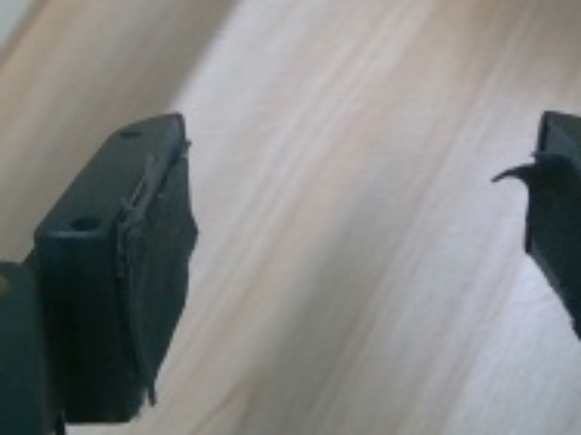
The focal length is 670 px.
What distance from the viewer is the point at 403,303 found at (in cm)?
15.7

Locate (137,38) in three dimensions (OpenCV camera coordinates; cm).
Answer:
(-3.8, -4.5, 16.8)

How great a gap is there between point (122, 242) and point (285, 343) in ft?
0.27

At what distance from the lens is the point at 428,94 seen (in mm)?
167

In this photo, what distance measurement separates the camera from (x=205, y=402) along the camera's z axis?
153 mm

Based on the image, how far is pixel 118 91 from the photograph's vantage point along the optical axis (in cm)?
16.5

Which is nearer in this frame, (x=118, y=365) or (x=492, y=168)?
(x=118, y=365)

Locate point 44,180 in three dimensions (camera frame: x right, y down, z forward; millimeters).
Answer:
(-58, -9, 161)

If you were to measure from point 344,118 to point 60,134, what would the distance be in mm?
69

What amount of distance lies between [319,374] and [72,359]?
8.2 cm

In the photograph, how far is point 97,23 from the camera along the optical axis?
0.553ft

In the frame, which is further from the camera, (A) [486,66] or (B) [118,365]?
(A) [486,66]

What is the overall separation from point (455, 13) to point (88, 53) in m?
0.10

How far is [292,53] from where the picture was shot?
0.17 metres

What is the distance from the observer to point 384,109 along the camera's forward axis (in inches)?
6.53

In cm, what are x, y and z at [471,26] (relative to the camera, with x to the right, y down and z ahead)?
(4.7, -5.0, 17.0)

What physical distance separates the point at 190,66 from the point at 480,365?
0.329 feet

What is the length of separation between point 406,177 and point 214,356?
0.202 ft

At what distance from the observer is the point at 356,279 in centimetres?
15.8

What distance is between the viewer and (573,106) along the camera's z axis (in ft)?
0.55
